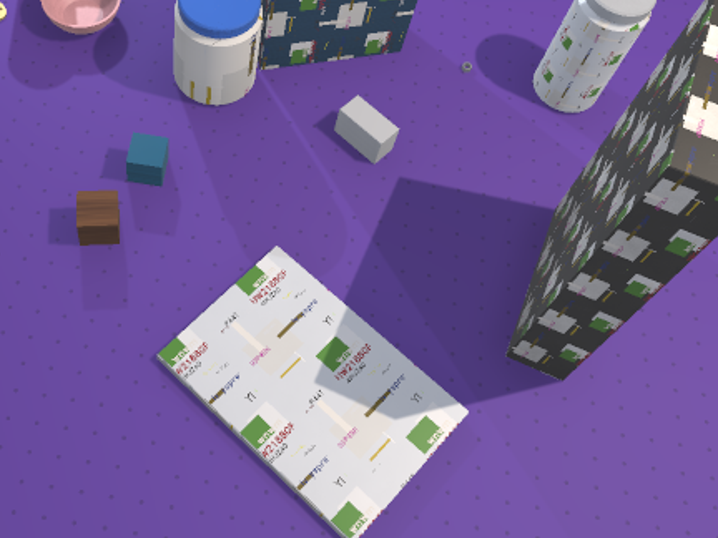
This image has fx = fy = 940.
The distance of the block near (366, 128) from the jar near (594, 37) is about 228 mm.
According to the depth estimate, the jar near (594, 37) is 922 mm from the camera.
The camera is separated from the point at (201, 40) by 865 mm.
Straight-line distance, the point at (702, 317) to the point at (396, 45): 404 mm.
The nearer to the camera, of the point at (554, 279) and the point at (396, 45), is the point at (554, 279).
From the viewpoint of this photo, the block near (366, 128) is 929 mm away.
